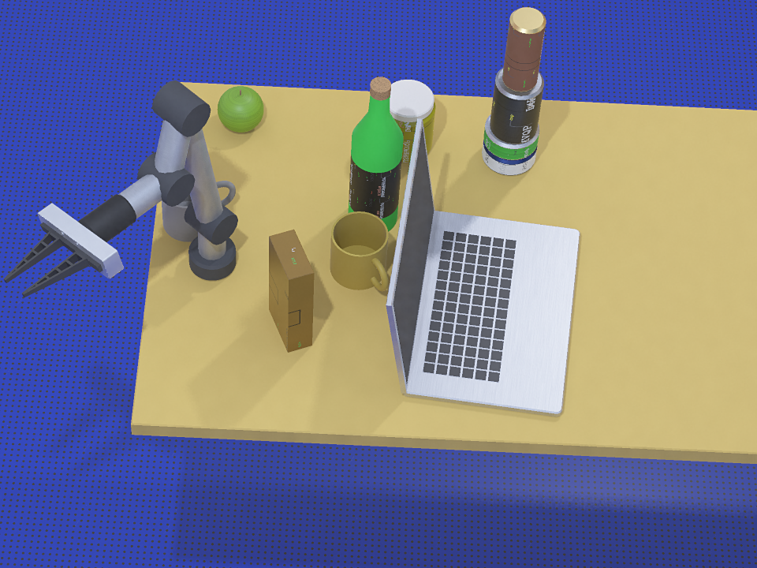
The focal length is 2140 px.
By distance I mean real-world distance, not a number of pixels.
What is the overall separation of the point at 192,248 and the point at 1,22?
4.952ft

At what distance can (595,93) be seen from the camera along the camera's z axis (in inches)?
176.08

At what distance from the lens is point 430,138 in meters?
3.338

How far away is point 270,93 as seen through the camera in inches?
135.20

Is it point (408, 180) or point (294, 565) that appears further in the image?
point (294, 565)

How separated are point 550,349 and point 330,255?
35.7cm

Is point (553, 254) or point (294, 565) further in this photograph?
point (294, 565)

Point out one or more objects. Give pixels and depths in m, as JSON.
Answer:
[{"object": "bottle", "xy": [376, 158], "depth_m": 3.122}, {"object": "can", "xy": [515, 111], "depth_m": 3.234}]

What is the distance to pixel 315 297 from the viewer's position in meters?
3.195

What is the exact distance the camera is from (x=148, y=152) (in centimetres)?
432.7

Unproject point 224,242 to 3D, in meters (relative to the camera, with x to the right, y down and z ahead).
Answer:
(-0.228, -0.061, 3.172)

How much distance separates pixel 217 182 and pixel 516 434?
59.5 centimetres

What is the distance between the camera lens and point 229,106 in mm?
3335

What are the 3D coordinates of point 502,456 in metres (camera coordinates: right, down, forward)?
(0.228, 0.316, 3.928)

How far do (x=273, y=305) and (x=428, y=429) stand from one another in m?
0.296

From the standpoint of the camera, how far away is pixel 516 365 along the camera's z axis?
3.121 m

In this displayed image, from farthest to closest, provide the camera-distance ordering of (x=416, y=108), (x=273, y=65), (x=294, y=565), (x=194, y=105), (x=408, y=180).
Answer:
1. (x=273, y=65)
2. (x=294, y=565)
3. (x=416, y=108)
4. (x=408, y=180)
5. (x=194, y=105)

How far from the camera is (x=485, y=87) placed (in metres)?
4.470
